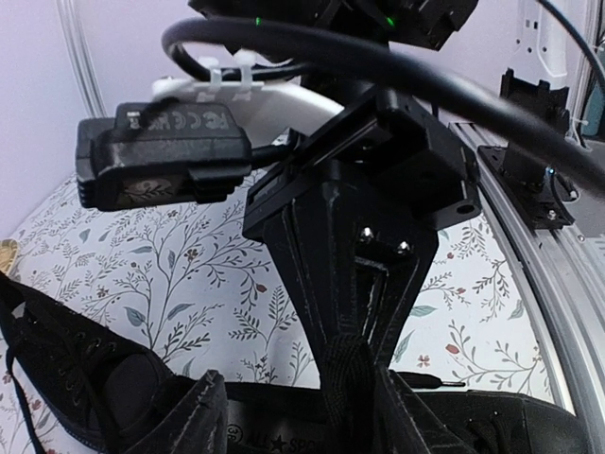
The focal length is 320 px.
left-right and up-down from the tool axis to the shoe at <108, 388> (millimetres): 122 to the left; 77 down
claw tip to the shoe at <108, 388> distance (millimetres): 148
